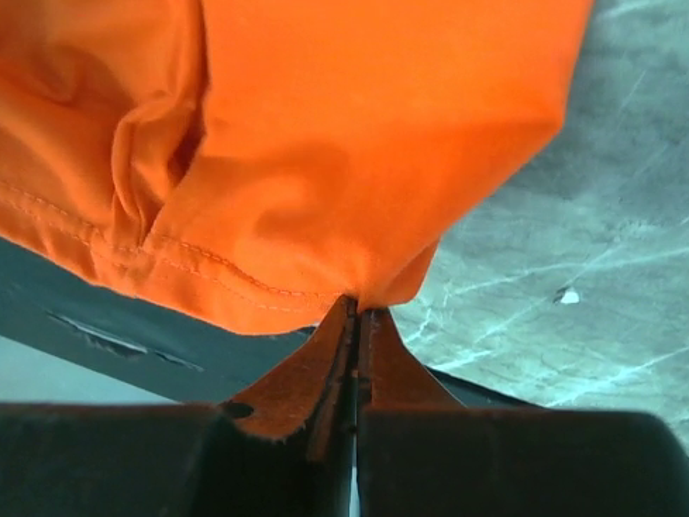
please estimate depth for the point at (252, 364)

301mm

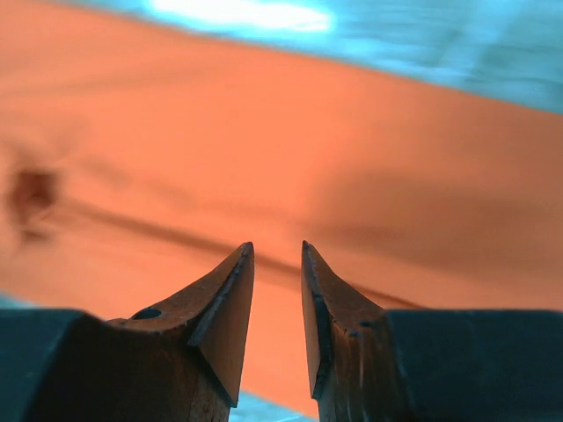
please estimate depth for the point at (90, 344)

36mm

